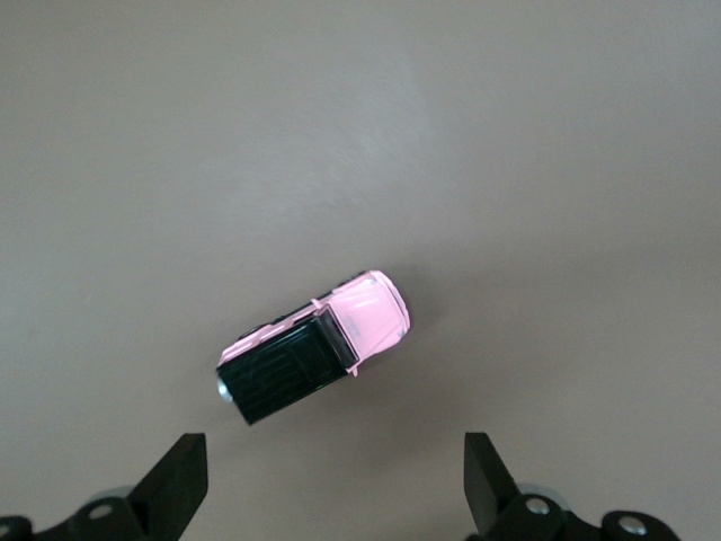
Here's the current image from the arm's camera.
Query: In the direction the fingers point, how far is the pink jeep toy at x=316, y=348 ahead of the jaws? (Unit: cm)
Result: Roughly 9.9 centimeters.
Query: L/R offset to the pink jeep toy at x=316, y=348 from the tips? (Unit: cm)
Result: 1.9 centimeters to the left to line up with the pink jeep toy at x=316, y=348.
